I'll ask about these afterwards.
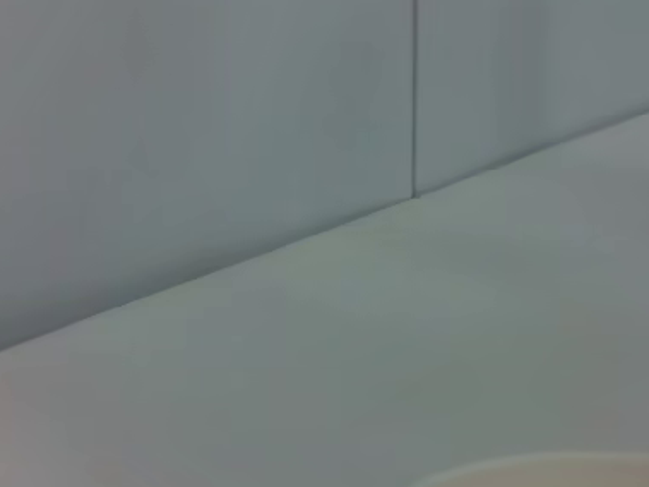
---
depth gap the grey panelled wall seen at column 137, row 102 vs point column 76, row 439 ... 10.5 centimeters
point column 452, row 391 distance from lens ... 37.5 centimeters
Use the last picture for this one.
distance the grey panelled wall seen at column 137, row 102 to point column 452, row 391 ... 18.7 centimeters
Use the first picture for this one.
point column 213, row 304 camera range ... 45.6 centimeters
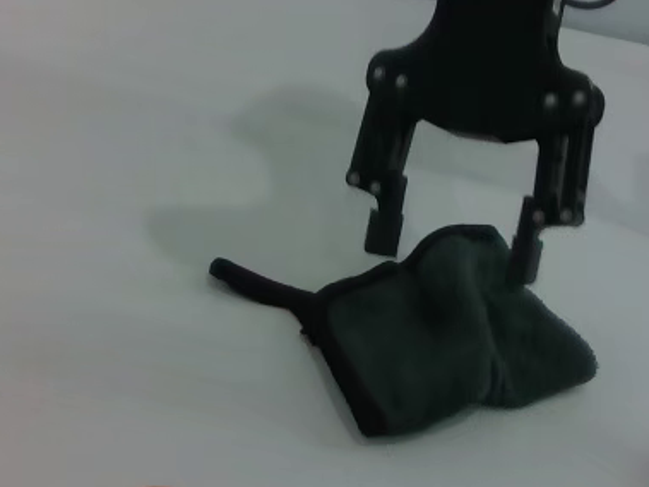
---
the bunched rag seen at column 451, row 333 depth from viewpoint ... 42.8 centimeters
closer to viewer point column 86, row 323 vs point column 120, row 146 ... point column 86, row 323
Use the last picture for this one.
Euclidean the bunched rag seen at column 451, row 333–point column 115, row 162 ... 22.7 centimeters
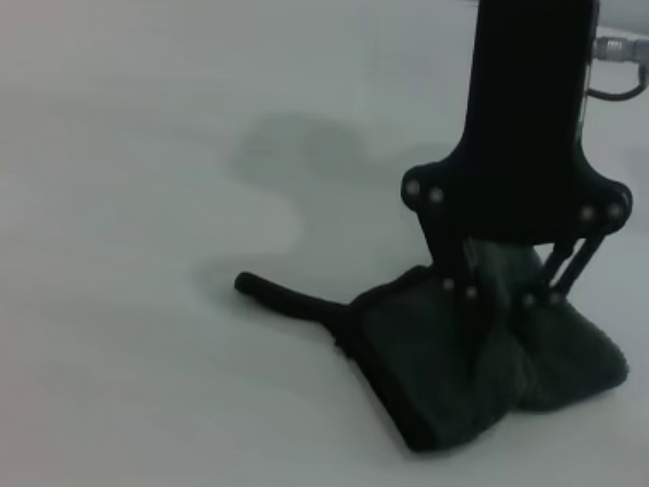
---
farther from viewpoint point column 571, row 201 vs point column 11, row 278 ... point column 11, row 278
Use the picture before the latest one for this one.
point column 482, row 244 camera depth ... 47.0 centimeters
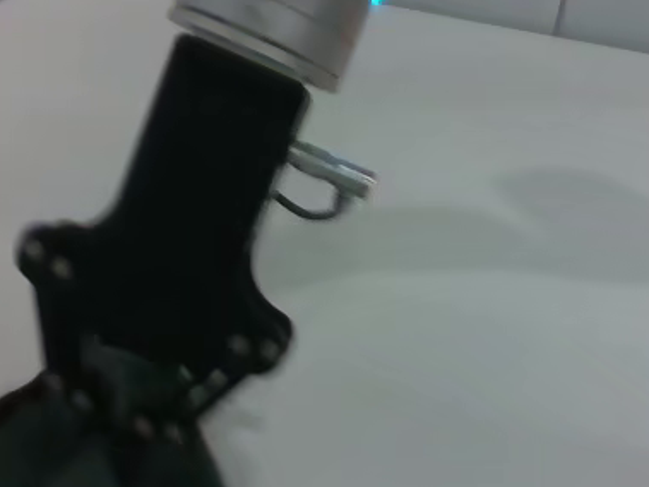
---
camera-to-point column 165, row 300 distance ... 33.8 centimeters
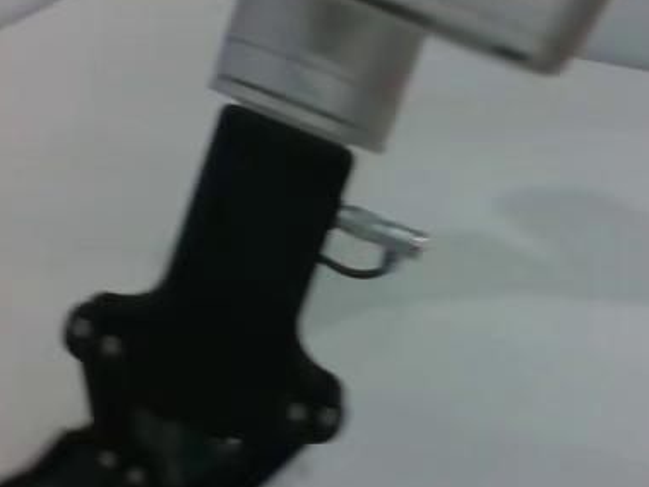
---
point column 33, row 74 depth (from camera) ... 70.7 centimeters
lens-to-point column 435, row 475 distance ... 40.0 centimeters
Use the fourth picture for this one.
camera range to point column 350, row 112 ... 68.0 centimeters
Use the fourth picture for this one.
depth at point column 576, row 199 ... 60.7 centimeters
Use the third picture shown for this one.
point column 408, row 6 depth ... 83.6 centimeters
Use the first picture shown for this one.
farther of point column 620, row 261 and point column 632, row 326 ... point column 620, row 261
